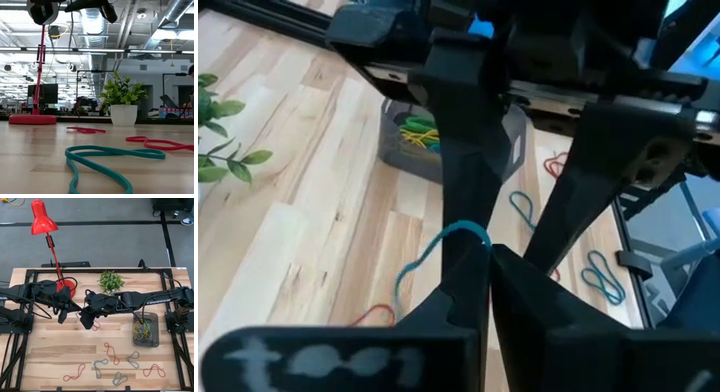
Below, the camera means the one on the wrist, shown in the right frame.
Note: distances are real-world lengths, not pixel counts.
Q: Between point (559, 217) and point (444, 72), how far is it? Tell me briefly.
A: 0.062 metres
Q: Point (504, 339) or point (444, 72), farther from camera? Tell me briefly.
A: Point (444, 72), I'd say.
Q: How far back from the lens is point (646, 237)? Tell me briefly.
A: Estimated at 1.872 metres.
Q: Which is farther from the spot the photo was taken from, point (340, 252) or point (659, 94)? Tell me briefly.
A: Point (340, 252), by depth.
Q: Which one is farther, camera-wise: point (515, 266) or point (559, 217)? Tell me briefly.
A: That would be point (559, 217).
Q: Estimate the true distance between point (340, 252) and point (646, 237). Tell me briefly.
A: It's about 1.873 metres.
